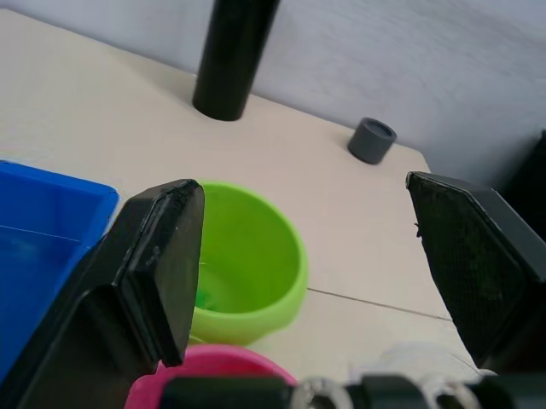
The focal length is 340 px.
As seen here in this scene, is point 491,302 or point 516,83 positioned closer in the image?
point 491,302

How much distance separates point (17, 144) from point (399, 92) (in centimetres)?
59.7

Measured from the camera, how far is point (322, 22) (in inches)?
21.70

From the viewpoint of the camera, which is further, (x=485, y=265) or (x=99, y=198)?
(x=99, y=198)

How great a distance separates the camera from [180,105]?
1.656 ft

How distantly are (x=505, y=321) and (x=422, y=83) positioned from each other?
658mm

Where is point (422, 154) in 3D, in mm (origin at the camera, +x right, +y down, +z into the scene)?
(327, -102, 721)

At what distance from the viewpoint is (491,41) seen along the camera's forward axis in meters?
0.581

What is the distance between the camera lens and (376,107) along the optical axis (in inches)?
25.35

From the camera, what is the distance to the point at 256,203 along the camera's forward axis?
242 mm

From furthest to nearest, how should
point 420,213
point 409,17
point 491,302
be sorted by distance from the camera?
point 409,17 → point 420,213 → point 491,302

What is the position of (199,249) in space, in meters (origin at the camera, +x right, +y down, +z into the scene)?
(-0.020, 0.013, 0.092)

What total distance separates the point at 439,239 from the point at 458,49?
0.651 metres

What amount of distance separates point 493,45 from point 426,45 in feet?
0.404

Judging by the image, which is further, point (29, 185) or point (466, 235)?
point (29, 185)

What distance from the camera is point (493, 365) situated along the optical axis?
0.064 m

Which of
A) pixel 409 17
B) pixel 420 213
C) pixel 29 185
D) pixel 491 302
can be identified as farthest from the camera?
pixel 409 17

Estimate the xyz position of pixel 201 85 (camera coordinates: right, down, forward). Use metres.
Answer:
(-0.102, -0.168, 0.483)

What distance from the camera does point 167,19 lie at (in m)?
0.529

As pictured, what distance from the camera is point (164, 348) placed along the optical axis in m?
0.068

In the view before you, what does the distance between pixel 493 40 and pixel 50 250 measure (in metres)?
0.721

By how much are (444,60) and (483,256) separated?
65.6cm

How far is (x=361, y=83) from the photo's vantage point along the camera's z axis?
61.4 centimetres
